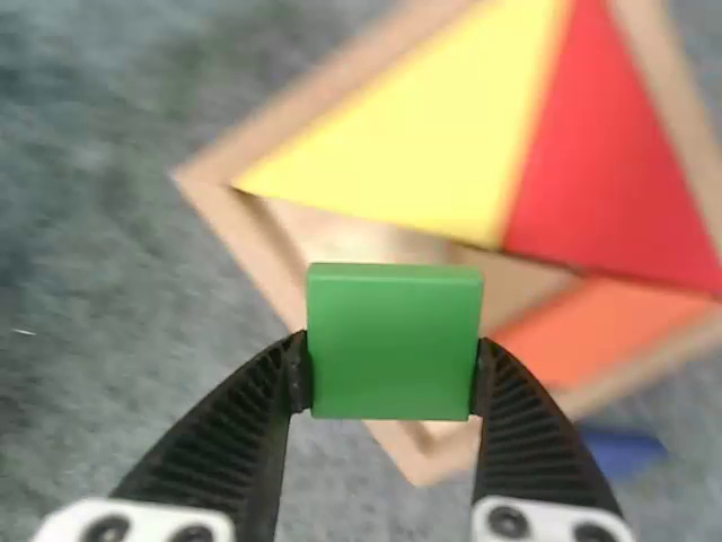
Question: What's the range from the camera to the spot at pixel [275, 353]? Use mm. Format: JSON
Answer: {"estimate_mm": 113}

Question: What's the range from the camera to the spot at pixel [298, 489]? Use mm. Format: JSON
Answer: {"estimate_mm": 181}

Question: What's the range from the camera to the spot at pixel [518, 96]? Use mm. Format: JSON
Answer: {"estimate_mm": 125}

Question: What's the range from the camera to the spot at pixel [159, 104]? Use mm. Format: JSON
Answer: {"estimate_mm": 137}

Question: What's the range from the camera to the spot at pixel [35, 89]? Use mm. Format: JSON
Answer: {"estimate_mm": 136}

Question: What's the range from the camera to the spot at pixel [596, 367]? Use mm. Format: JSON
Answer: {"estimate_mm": 154}

